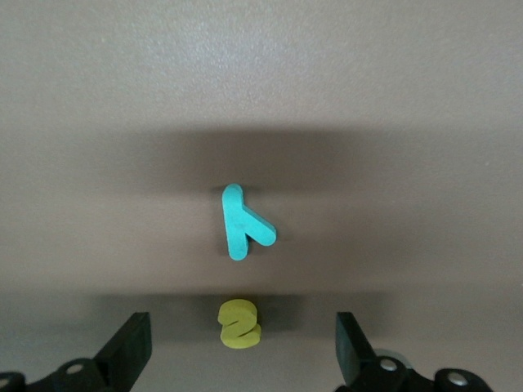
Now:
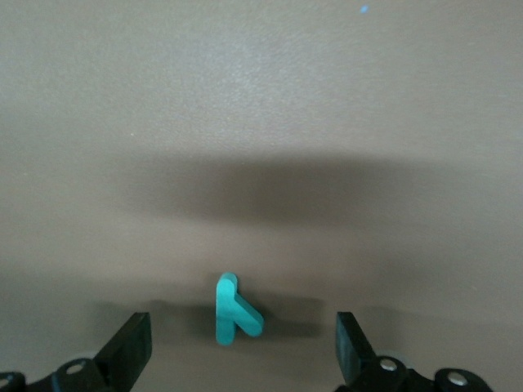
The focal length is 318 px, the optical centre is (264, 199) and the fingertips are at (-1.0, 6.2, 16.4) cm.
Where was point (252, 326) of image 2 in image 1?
[264, 234]
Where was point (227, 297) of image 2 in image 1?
[235, 207]
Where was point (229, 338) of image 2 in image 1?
[242, 252]
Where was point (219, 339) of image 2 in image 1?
[232, 254]
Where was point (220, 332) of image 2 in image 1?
[232, 246]
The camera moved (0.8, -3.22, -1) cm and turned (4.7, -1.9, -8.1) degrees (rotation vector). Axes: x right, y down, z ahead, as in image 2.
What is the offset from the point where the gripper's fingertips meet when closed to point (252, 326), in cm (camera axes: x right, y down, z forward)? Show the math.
Same point in image 1: (264, 234)
Lens distortion: small
With the camera's turn undone = (264, 234) rotated by (-4.7, 1.9, 8.1) degrees = (268, 261)
Shift in y = 261 - 326 = -65 px
Pixels from centre = 261 - 199 = 62 px
Depth = (focal length * move down - pixels from centre * move ahead) / shift = (318 * (-3.22) - 62 * (-1)) / (-65) = (-1023.96 - (-62)) / (-65) = -961.96 / (-65) = 14.8 cm
Right of the camera = (x - centre x) * depth / focal length = (252 - 264) * 14.8 / 318 = -0.6 cm
Down from the camera = (y - centre y) * depth / focal length = (326 - 199) * 14.8 / 318 = 5.9 cm
From the fingertips = (right, down, depth) - fingertips = (-0.6, 5.9, 14.8) - (-1.0, 6.2, 16.4) = (0.4, -0.3, -1.6) cm
If I closed now, would that point be between the fingertips? yes
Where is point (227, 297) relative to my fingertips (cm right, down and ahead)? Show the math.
Same point in image 1: (235, 207)
Lens distortion: small
With the camera's turn undone = (235, 207) rotated by (-4.7, 1.9, 8.1) degrees = (243, 230)
Shift in y = 230 - 297 = -67 px
Pixels from centre = 230 - 199 = 31 px
Depth = (focal length * move down - pixels from centre * move ahead) / shift = (318 * (-3.22) - 31 * (-1)) / (-67) = (-1023.96 - (-31)) / (-67) = -992.96 / (-67) = 14.8 cm
Right of the camera = (x - centre x) * depth / focal length = (227 - 264) * 14.8 / 318 = -1.7 cm
Down from the camera = (y - centre y) * depth / focal length = (297 - 199) * 14.8 / 318 = 4.6 cm
From the fingertips = (right, down, depth) - fingertips = (-1.7, 4.6, 14.8) - (-1.0, 6.2, 16.4) = (-0.7, -1.6, -1.6) cm
If I closed now, would that point be between the fingertips? no
